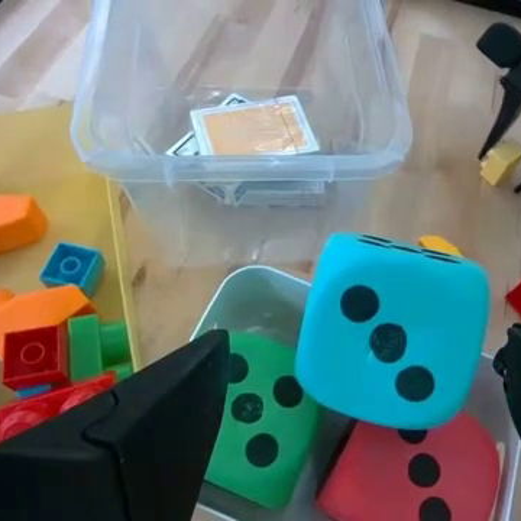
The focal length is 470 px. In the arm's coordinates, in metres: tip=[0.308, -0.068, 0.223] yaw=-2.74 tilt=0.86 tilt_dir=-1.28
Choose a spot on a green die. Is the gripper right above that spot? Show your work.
Green die: pixel (264, 418)
Where the gripper would land: (304, 443)
Error right in the picture ≈ -0.021 m
Error up in the picture ≈ 0.012 m
Picture right, in the arm's axes = (cos(yaw), sin(yaw)) = (cos(-2.74), sin(-2.74)) = (-0.920, -0.391)
Picture up, in the arm's axes = (-sin(yaw), cos(yaw)) = (0.391, -0.920)
Move = error right × picture right + error up × picture up = -0.021 × (-0.920, -0.391) + 0.012 × (0.391, -0.920) = (0.024, -0.003) m
New position = tip + move = (0.308, -0.068) + (0.024, -0.003) = (0.332, -0.071) m
Distance to move = √(0.024² + (-0.003)²) = 0.024 m
Lined up (within 0.02 m)? 0.024 ≥ 0.02, so no
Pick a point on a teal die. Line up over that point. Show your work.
Teal die: pixel (392, 329)
Where the gripper would land: (304, 443)
Error right in the picture ≈ 0.033 m
Error up in the picture ≈ 0.039 m
Picture right, in the arm's axes = (cos(yaw), sin(yaw)) = (cos(-2.74), sin(-2.74)) = (-0.920, -0.391)
Picture up, in the arm's axes = (-sin(yaw), cos(yaw)) = (0.391, -0.920)
Move = error right × picture right + error up × picture up = 0.033 × (-0.920, -0.391) + 0.039 × (0.391, -0.920) = (-0.015, -0.049) m
New position = tip + move = (0.308, -0.068) + (-0.015, -0.049) = (0.293, -0.117) m
Distance to move = √((-0.015)² + (-0.049)²) = 0.051 m
Lined up to begin with (within 0.02 m)? 0.051 ≥ 0.02, so no
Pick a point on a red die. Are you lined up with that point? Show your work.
Red die: pixel (411, 463)
Where the gripper would land: (304, 443)
Error right in the picture ≈ 0.058 m
Error up in the picture ≈ -0.009 m
Picture right, in the arm's axes = (cos(yaw), sin(yaw)) = (cos(-2.74), sin(-2.74)) = (-0.920, -0.391)
Picture up, in the arm's axes = (-sin(yaw), cos(yaw)) = (0.391, -0.920)
Move = error right × picture right + error up × picture up = 0.058 × (-0.920, -0.391) + (-0.009) × (0.391, -0.920) = (-0.057, -0.014) m
New position = tip + move = (0.308, -0.068) + (-0.057, -0.014) = (0.251, -0.082) m
Distance to move = √((-0.057)² + (-0.014)²) = 0.059 m
Lined up (within 0.02 m)? 0.059 ≥ 0.02, so no
